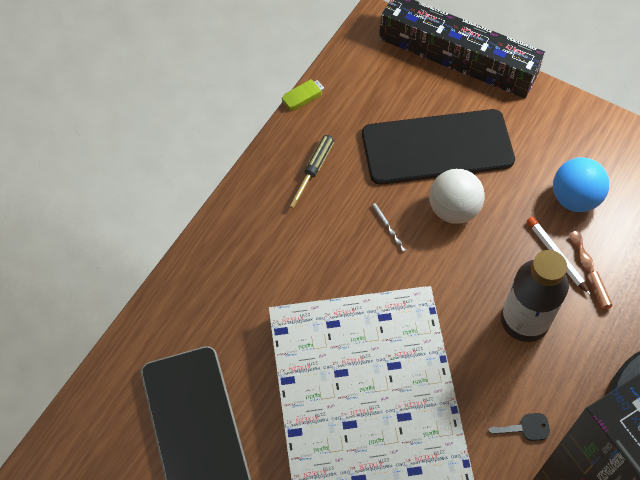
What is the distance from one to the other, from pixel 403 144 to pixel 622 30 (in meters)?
1.313

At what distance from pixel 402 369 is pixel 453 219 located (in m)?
0.170

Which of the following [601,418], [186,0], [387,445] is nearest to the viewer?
[601,418]

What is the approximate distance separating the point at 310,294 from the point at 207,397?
0.487ft

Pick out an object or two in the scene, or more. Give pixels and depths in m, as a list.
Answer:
- bottle [535,296]: 0.874 m

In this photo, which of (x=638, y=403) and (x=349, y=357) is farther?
(x=349, y=357)

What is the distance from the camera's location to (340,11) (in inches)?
86.48

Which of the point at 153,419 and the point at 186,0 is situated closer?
the point at 153,419

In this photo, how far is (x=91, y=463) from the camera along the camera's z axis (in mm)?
894

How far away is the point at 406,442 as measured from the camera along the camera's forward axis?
0.881 meters

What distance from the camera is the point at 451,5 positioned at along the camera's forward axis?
2.205 meters

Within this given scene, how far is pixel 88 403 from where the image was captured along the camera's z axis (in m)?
0.922

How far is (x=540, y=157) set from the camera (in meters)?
1.055

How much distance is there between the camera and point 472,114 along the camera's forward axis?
107.3 cm

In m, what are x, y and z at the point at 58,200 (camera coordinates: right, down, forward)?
(-0.531, -0.080, 1.957)

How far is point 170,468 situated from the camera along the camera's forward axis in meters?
0.883

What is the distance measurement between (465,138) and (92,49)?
131.2 centimetres

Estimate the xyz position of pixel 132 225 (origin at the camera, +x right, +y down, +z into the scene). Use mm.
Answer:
(-375, -29, 1929)
